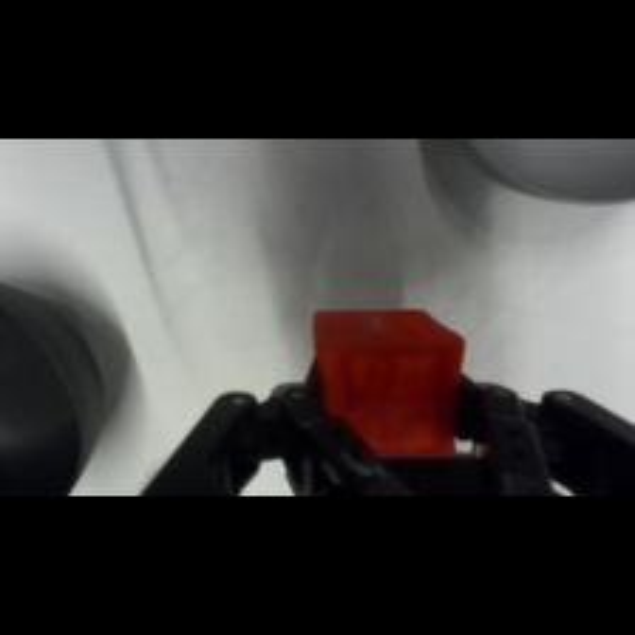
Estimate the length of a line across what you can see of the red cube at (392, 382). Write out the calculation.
Physical size ≈ 5.2 cm
Opposite edges: (321, 382), (457, 382)
Apparent size = 457 - 321 = 136 px
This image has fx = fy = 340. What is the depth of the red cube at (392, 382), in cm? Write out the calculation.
Depth = focal length * physical size / apparent size = 340 * 5.2 / 136 = 13.0 cm
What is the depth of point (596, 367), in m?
0.24
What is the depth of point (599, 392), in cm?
24.5
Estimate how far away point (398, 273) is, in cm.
22.9
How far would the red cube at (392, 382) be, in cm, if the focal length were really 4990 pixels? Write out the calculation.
Depth = focal length * physical size / apparent size = 4990 * 5.2 / 136 = 190.8 cm
